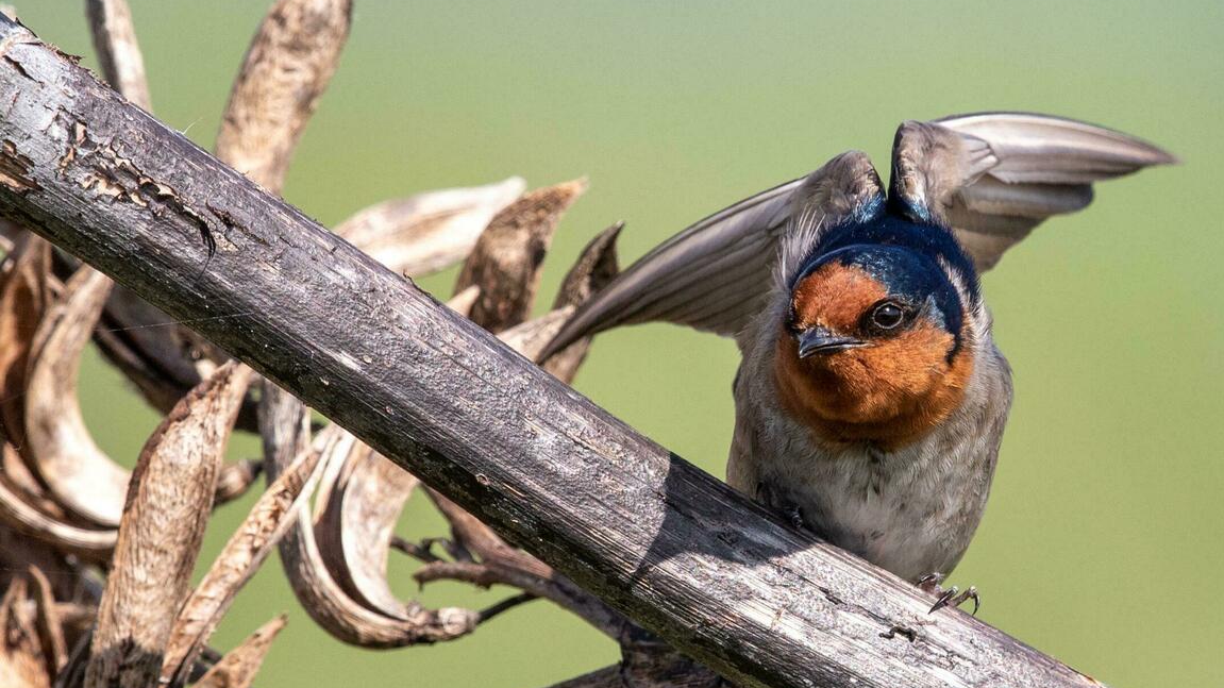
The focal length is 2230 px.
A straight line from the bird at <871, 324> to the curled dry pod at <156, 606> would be 15.4 centimetres long.
